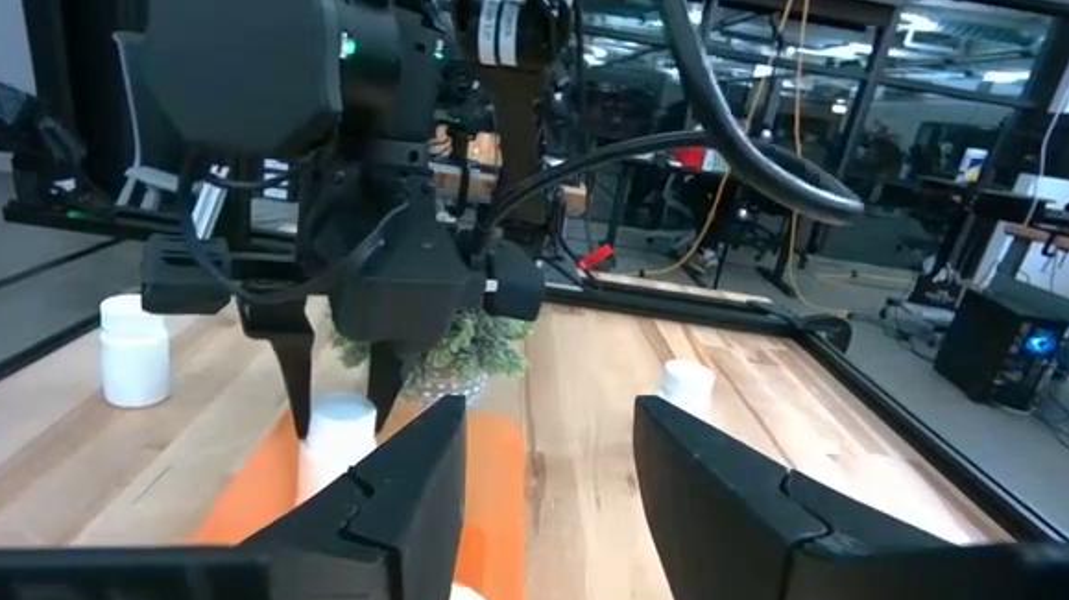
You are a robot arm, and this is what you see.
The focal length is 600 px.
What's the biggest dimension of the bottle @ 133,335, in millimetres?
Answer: 77 mm, roughly.
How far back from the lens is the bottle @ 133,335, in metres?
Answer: 0.395 m.
